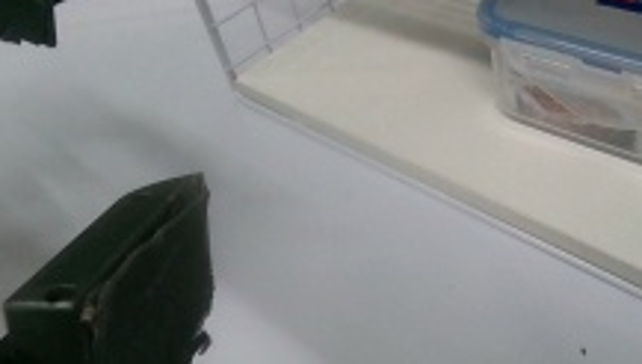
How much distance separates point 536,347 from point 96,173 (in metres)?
0.238

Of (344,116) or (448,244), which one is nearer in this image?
(448,244)

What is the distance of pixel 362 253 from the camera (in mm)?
261

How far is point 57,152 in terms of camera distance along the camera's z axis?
0.366 m

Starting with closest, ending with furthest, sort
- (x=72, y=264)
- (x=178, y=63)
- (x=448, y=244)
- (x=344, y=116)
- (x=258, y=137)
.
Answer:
(x=72, y=264) → (x=448, y=244) → (x=344, y=116) → (x=258, y=137) → (x=178, y=63)

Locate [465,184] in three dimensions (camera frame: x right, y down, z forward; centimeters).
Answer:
(5.9, 0.1, 25.6)

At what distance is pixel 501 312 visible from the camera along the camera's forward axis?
22.4cm

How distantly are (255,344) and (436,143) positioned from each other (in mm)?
113

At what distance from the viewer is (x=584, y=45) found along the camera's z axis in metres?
0.219

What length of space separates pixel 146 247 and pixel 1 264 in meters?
0.267

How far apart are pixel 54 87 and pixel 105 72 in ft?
0.105

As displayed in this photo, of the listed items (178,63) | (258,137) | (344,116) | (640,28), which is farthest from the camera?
(178,63)

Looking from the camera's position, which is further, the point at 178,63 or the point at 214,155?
the point at 178,63

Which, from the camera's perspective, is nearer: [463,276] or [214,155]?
[463,276]

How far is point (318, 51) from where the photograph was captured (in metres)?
0.355

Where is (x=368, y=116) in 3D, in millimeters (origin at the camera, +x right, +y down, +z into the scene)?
(23, -31, 302)

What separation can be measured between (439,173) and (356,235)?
0.142ft

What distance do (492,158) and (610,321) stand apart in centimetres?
8.2

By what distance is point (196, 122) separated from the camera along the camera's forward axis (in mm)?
356

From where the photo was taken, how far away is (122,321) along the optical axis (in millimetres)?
68

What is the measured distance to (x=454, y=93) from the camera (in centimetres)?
29.9

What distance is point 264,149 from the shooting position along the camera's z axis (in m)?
0.327

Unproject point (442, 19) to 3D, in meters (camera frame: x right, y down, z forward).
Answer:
(0.067, -0.090, 0.350)
